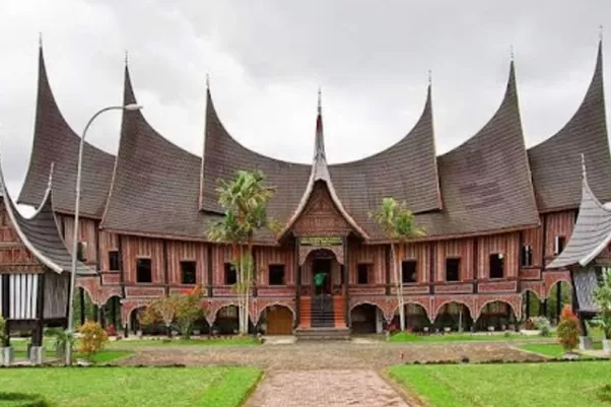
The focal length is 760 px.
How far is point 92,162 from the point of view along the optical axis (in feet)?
130

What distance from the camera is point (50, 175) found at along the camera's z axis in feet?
115

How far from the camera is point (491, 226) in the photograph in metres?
36.0

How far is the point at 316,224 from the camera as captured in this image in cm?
3639

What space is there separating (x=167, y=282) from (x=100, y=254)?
3546 mm

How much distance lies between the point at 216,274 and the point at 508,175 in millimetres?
15203

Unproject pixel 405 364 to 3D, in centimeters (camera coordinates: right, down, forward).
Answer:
(260, 419, 1971)

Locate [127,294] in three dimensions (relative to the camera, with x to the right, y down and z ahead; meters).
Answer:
(-8.42, 4.32, 36.12)

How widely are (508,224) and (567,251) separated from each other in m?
8.15

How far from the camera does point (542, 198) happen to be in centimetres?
3684

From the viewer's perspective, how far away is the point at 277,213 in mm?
40867

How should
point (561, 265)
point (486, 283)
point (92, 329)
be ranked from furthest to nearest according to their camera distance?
1. point (486, 283)
2. point (561, 265)
3. point (92, 329)

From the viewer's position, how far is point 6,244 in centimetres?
2353

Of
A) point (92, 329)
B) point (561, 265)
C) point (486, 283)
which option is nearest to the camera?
point (92, 329)

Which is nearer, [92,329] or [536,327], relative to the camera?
[92,329]

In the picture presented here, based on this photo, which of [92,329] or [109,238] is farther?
[109,238]

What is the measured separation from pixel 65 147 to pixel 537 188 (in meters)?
23.7

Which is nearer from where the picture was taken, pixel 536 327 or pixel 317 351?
pixel 317 351

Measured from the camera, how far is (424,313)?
128 feet

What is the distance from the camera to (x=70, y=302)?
71.6 feet

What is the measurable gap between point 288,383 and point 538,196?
2398cm

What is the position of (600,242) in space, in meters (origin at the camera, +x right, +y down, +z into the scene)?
(9.89, 1.29, 25.43)

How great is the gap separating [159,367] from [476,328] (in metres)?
22.2
